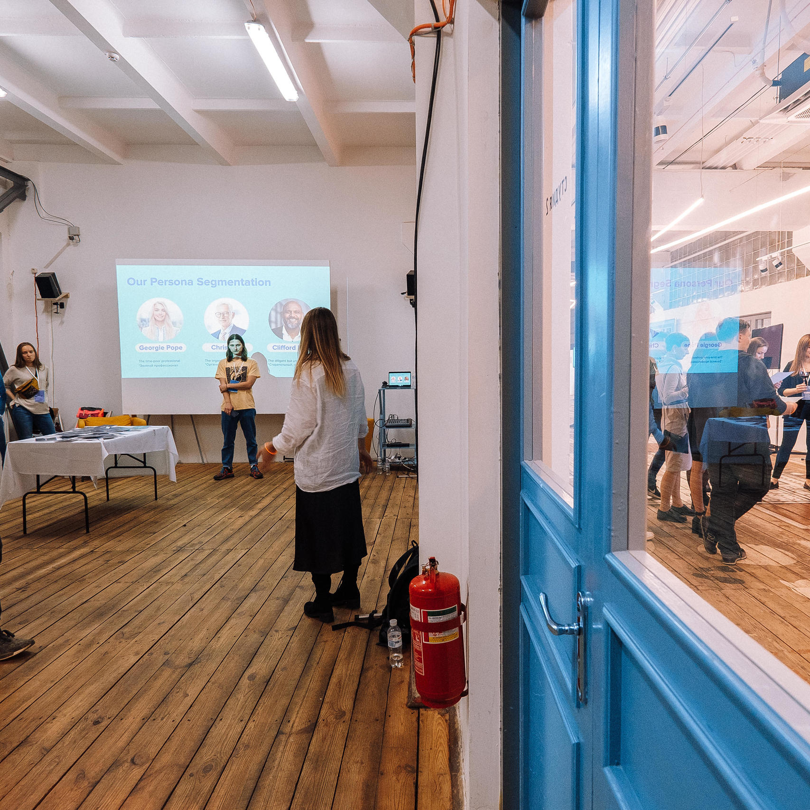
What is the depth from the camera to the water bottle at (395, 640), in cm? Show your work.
Edge pixels: (393, 618), (397, 668)
Real size parallel to the image plane ≈ 23.5 cm
Size in the image = sqrt((397 - 393)^2 + (668 - 618)^2) = 50 px
Focal length ≈ 510 px
Depth = focal length * real size / size in the image = 510 * 23.5 / 50 = 239.7 cm
